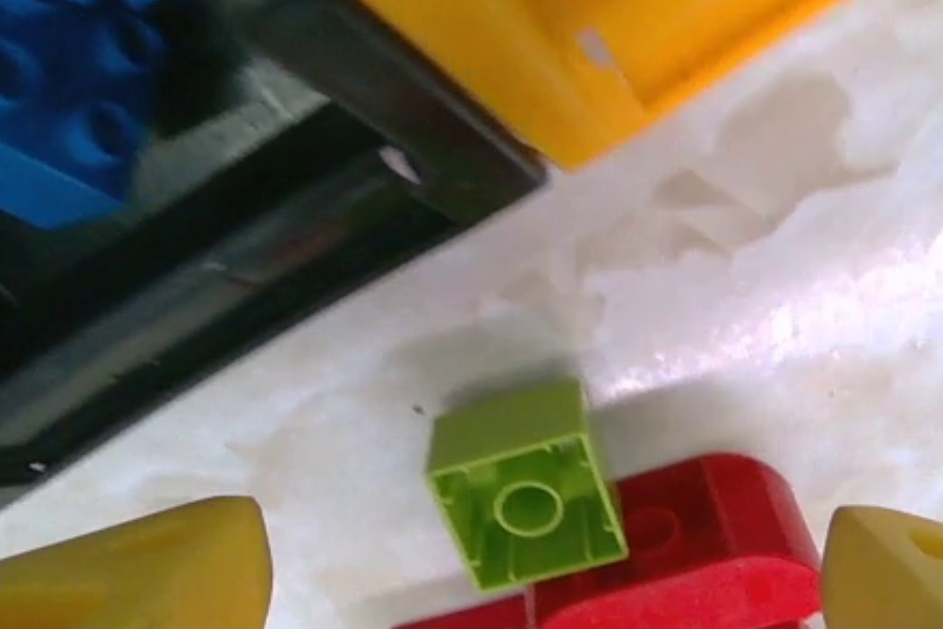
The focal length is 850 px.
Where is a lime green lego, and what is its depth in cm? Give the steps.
Pixel: (527, 503)
Edges: (492, 397), (552, 576)
Size in the image = √((552 − 492)² + (576 − 397)²) = 189 px
True size ≈ 3.7 cm
Distance from the camera = focal length × true size / size in the image = 850 × 3.7 / 189 = 16.6 cm
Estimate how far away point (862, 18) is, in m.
0.151
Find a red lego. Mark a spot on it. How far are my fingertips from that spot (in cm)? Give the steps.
Where the fingertips would meet: pixel (547, 545), depth ≈ 9.4 cm
Red lego: pixel (718, 567), depth ≈ 15.7 cm
Forward = object depth − fingertip depth = 15.7 − 9.4 = 6.3 cm
Right of the fingertips ≈ 3.2 cm
Down from the fingertips ≈ 2.7 cm
Straight-line distance = √(forward² + right² + down²) = √(6.3² + 3.2² + 2.7²) = 7.6 cm
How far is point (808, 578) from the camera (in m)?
0.158
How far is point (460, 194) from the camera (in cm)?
11.6
